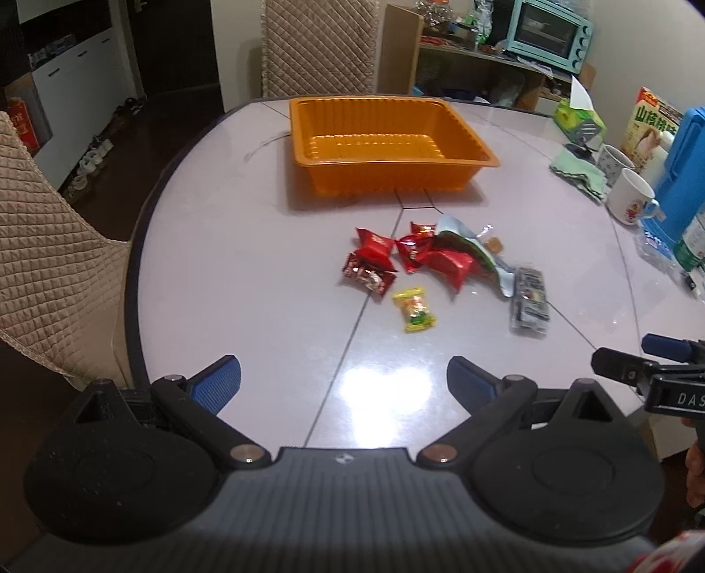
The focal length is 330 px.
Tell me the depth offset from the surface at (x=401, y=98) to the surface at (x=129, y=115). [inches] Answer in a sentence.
Along the optical axis, the surface at (x=129, y=115) is offset behind the surface at (x=401, y=98) by 61.8 in.
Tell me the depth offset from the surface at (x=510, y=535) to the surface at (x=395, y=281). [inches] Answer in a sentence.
Along the optical axis, the surface at (x=395, y=281) is offset behind the surface at (x=510, y=535) by 12.5 in.
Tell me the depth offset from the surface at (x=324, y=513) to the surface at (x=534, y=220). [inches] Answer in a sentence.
Along the optical axis, the surface at (x=534, y=220) is offset behind the surface at (x=324, y=513) by 15.3 in.
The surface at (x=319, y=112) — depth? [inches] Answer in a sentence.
The camera sees the surface at (x=319, y=112) at a depth of 19.6 in.
